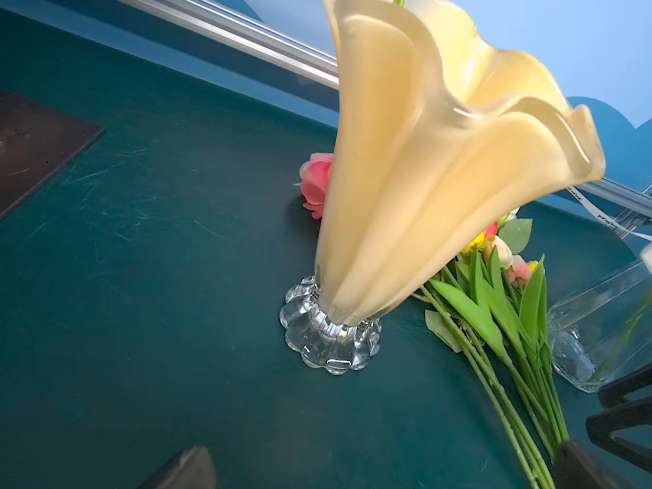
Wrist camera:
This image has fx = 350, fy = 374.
Q1. For this photo, is the point at (455, 218) or the point at (624, 395) closer to the camera?
A1. The point at (455, 218) is in front.

Q2. For this photo, is the point at (129, 410) or the point at (243, 161) closer to the camera?
A2. The point at (129, 410) is in front.

Q3. For this photo, is the point at (3, 45) or the point at (129, 386) closer to the camera?
A3. The point at (129, 386) is in front.

Q4. So how far away from us is the point at (458, 453) in this picture?
A4. The camera is 26.5 cm from the point at (458, 453).

